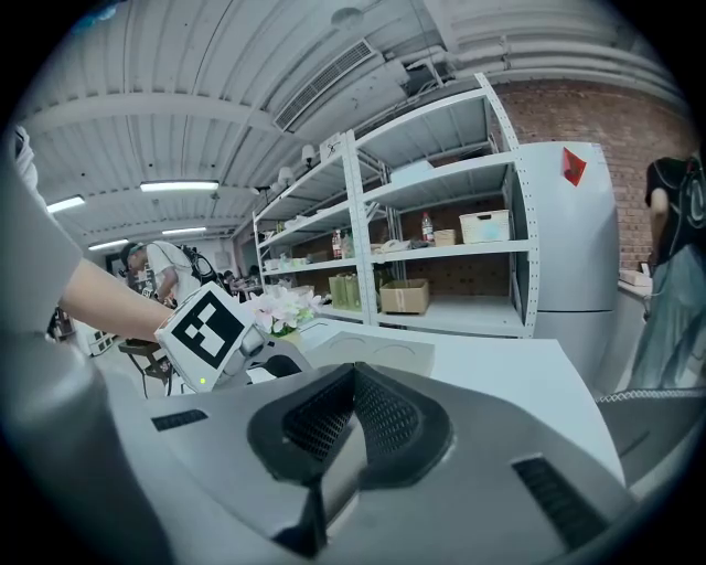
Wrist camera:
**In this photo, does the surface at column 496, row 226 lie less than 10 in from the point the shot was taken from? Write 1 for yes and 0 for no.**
0

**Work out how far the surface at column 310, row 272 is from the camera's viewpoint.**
2452 mm.

